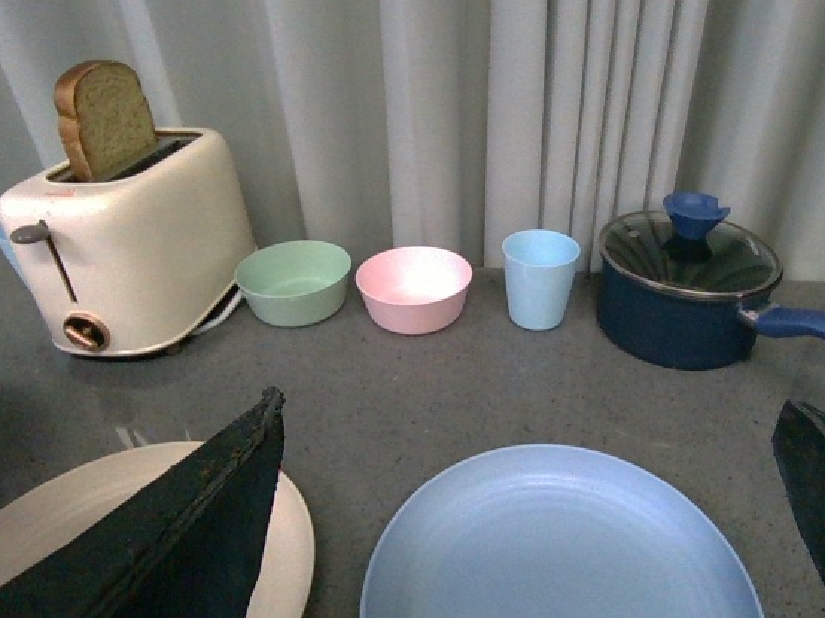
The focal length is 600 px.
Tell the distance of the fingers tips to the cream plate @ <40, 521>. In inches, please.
Around 16.4 in.
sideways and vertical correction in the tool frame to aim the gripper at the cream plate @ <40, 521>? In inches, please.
Left: 11.3 in, down: 9.8 in.
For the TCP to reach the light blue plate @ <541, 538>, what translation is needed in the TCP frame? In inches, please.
Right: 1.3 in, down: 10.5 in, forward: 6.9 in.
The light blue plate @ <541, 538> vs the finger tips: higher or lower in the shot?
Lower.
